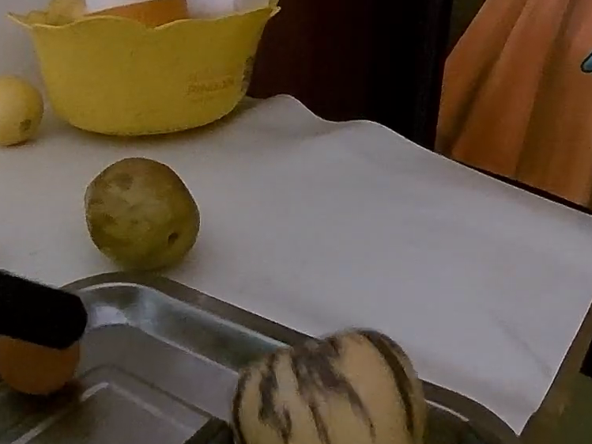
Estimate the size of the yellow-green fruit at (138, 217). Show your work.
True size ≈ 4.9 cm
Endpoints: (103, 253), (179, 177)
Size in the image = sqrt((179 - 103)^2 + (253 - 177)^2) = 107 px
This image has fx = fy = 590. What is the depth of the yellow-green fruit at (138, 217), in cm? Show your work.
Depth = focal length * true size / size in the image = 590 * 4.9 / 107 = 27.0 cm
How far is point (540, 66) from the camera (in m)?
0.581
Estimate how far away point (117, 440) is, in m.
0.185
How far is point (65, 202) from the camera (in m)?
0.332
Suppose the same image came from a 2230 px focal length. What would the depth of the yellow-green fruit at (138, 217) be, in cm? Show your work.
Depth = focal length * true size / size in the image = 2230 * 4.9 / 107 = 102.1 cm
